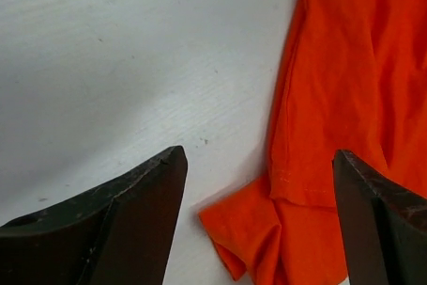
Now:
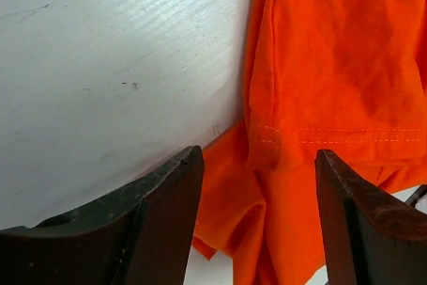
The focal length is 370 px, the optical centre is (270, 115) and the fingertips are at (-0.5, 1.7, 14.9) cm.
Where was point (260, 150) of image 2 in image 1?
[279, 185]
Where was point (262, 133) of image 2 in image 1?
[280, 174]
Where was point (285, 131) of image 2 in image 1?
[293, 179]
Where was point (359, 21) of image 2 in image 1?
[338, 112]
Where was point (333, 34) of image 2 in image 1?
[322, 120]
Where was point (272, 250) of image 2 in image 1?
[285, 262]
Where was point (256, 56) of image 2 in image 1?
[276, 129]
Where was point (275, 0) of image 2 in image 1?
[288, 97]
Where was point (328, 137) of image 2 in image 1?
[322, 189]
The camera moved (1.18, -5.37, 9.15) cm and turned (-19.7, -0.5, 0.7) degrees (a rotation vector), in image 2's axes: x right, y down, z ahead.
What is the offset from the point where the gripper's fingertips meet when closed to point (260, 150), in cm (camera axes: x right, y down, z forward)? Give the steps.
In image 1: (279, 185)
Lens distortion: small
With the camera's turn undone = (279, 185) rotated by (19.7, 0.5, -0.7) degrees = (282, 56)
Disparity in y = 56 - 150 = -94 px
Pixels from centre = 56 - 115 = -59 px
Depth = (focal length * move down - pixels from centre * move ahead) / disparity = (370 * (-5.37) - (-59) * 9.15) / (-94) = (-1986.9 - (-539.85)) / (-94) = -1447.05 / (-94) = 15.4 cm
Right of the camera = (x - centre x) * depth / focal length = (260 - 270) * 15.4 / 370 = -0.4 cm
Down from the camera = (y - centre y) * depth / focal length = (150 - 115) * 15.4 / 370 = 1.5 cm
From the fingertips = (right, down, depth) - fingertips = (-0.4, 1.5, 15.4) - (-0.5, 1.7, 14.9) = (0.1, -0.2, 0.5) cm
Is that point where the fingertips would close? yes
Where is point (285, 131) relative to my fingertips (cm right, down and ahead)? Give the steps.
In image 1: (293, 179)
Lens distortion: small
With the camera's turn undone = (293, 179) rotated by (19.7, 0.5, -0.7) degrees = (296, 50)
Disparity in y = 50 - 131 = -81 px
Pixels from centre = 50 - 115 = -65 px
Depth = (focal length * move down - pixels from centre * move ahead) / disparity = (370 * (-5.37) - (-65) * 9.15) / (-81) = (-1986.9 - (-594.75)) / (-81) = -1392.15 / (-81) = 17.2 cm
Right of the camera = (x - centre x) * depth / focal length = (285 - 270) * 17.2 / 370 = 0.7 cm
Down from the camera = (y - centre y) * depth / focal length = (131 - 115) * 17.2 / 370 = 0.7 cm
From the fingertips = (right, down, depth) - fingertips = (0.7, 0.7, 17.2) - (-0.5, 1.7, 14.9) = (1.2, -1.0, 2.3) cm
Is that point where the fingertips would close? no
